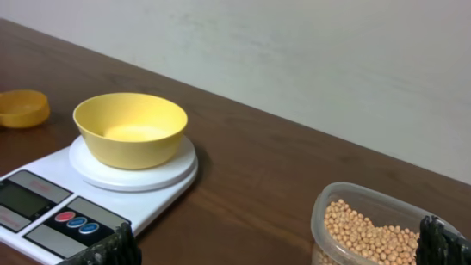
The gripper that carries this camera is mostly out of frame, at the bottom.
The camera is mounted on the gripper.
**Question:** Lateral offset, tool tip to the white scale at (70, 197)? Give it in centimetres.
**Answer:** left 20.6 centimetres

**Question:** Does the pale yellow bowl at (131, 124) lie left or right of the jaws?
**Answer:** left

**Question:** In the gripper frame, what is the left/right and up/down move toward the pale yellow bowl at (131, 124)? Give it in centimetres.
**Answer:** left 18.3 centimetres, down 4.3 centimetres

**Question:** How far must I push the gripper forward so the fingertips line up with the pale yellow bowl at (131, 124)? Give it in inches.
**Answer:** ~10.5 inches

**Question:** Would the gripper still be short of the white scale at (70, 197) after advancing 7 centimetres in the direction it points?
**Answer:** yes

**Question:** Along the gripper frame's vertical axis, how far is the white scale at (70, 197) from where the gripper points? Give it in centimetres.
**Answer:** down 8.6 centimetres

